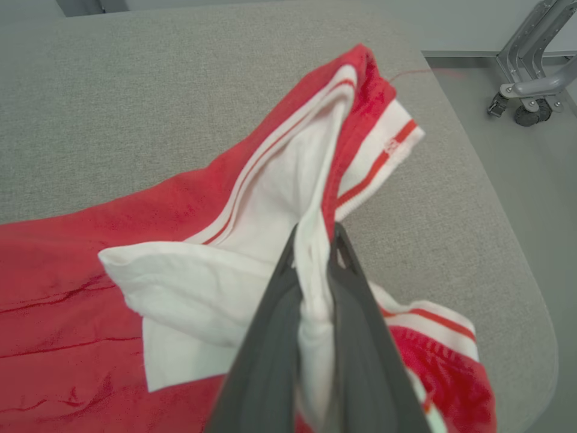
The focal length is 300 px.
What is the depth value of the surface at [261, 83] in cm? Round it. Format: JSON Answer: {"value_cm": 29}
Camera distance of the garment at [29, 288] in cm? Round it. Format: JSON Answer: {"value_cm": 19}
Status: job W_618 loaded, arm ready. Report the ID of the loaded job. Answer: The loaded job is W_618.
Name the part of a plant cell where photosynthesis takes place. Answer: The chloroplast
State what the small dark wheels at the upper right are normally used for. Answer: They let furniture or equipment roll across the floor.
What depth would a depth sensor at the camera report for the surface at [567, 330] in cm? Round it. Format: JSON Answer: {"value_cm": 50}
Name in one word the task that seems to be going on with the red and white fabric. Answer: Folding
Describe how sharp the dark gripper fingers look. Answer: Blurry and out of focus
